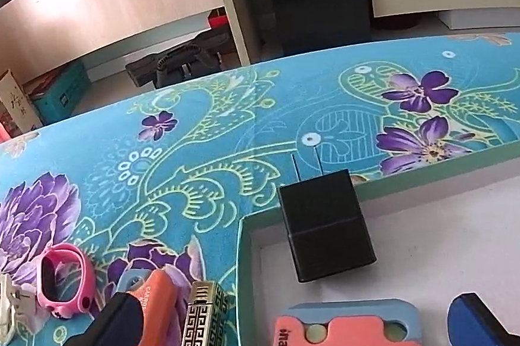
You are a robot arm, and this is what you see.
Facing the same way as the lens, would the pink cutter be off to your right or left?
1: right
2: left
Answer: 1: right
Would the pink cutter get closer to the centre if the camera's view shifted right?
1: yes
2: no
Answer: 1: yes
